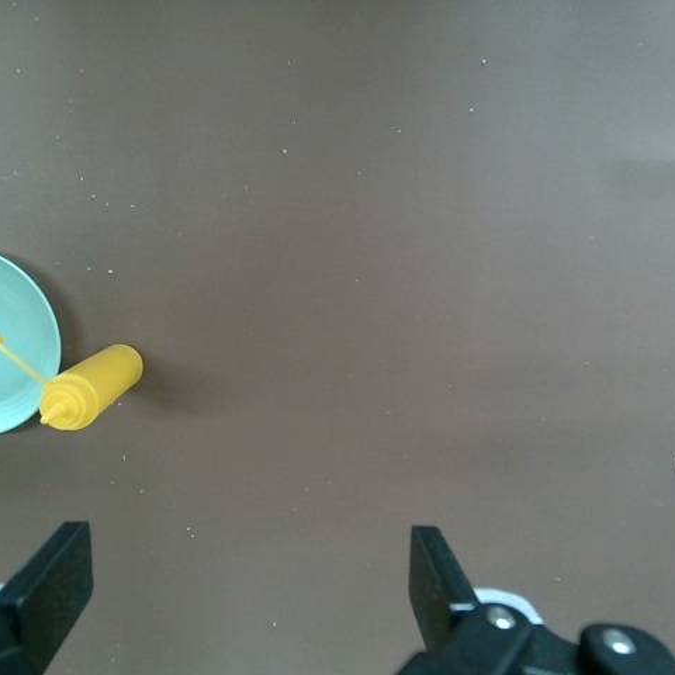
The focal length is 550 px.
The gap between the jaw tips and the yellow squeeze bottle is about 31.5 cm.
